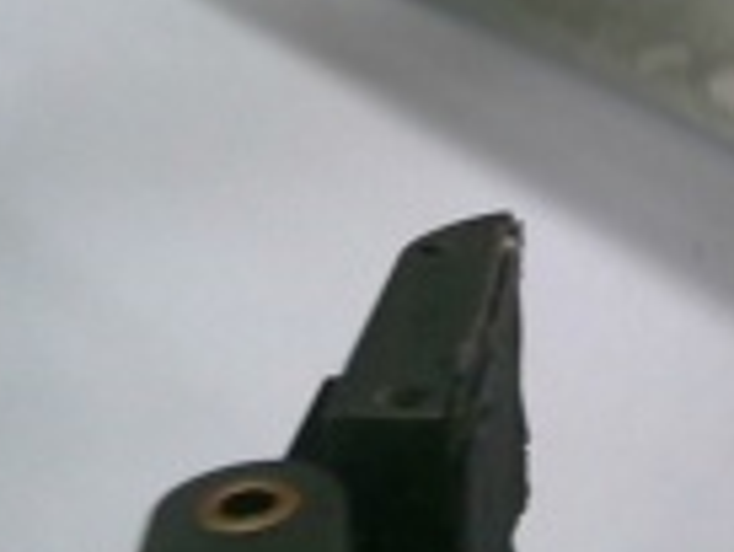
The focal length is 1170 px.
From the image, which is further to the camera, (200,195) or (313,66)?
(313,66)

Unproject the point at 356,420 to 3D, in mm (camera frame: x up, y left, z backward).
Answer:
(-9, 0, -77)

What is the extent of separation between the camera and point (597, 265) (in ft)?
0.96

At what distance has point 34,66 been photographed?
0.44 metres

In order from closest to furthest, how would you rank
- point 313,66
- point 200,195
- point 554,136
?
point 554,136, point 200,195, point 313,66

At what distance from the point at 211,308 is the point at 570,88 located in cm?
12.1

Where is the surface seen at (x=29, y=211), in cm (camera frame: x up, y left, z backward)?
(2.0, 9.9, -38.2)

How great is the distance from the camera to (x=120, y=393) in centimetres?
31.6

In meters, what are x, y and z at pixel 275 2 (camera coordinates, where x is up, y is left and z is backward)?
(0.097, 0.030, -0.425)

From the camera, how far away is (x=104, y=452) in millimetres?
304

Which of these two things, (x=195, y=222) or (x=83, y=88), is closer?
(x=195, y=222)

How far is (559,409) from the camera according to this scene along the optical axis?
26.7 centimetres

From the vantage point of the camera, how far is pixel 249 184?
1.176 ft

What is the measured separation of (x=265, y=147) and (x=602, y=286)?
0.416 ft

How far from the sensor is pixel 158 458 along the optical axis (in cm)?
29.7

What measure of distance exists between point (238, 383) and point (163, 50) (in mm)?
163

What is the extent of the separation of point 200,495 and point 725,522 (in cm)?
18.2

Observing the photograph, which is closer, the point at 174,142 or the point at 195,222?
the point at 195,222

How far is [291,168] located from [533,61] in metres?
0.08

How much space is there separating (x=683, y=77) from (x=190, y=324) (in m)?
0.15

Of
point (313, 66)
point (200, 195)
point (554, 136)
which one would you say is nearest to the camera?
point (554, 136)

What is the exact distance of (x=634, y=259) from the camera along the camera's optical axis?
29.1 cm

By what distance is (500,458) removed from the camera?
86 millimetres
